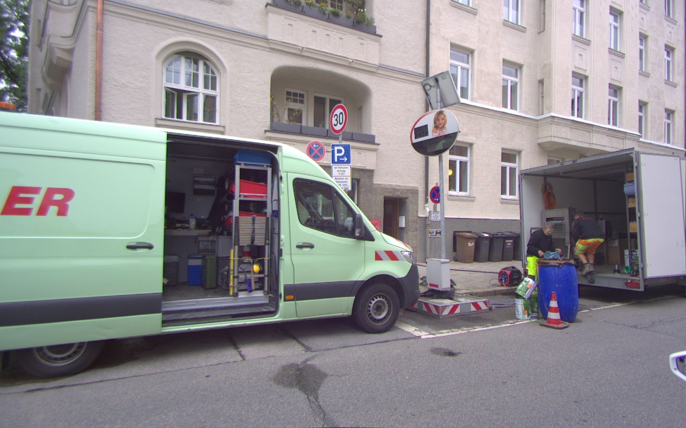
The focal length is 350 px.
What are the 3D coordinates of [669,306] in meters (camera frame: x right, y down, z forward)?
(5.94, 1.59, 6.45)

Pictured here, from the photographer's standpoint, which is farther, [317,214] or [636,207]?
[636,207]

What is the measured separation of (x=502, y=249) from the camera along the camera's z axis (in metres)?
13.5

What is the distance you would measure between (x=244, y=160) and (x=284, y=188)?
66cm

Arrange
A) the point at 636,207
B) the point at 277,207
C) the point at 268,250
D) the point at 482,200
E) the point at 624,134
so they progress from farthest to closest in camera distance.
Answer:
the point at 624,134 → the point at 482,200 → the point at 636,207 → the point at 268,250 → the point at 277,207

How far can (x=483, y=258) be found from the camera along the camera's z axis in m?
13.2

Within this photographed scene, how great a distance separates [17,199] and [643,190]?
9.20m

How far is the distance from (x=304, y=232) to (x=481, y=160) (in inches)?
452

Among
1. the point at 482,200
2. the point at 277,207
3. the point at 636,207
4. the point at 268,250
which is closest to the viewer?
the point at 277,207

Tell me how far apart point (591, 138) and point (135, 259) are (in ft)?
61.9

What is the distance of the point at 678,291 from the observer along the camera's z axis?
799cm

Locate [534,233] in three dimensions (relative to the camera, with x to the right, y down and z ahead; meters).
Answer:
(4.05, 0.36, 7.56)

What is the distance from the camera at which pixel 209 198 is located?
5.78m

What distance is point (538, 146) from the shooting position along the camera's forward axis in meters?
15.5

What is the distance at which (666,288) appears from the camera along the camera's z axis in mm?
8322

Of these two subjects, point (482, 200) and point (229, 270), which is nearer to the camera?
point (229, 270)

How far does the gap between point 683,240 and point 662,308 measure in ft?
5.93

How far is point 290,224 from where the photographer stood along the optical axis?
14.8ft

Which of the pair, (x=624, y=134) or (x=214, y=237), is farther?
(x=624, y=134)

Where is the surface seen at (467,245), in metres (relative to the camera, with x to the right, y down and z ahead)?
(4.43, 1.02, 12.79)

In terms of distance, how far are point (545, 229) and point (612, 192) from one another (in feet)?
15.7

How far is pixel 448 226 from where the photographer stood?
1320 centimetres

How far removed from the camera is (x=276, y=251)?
4475 millimetres
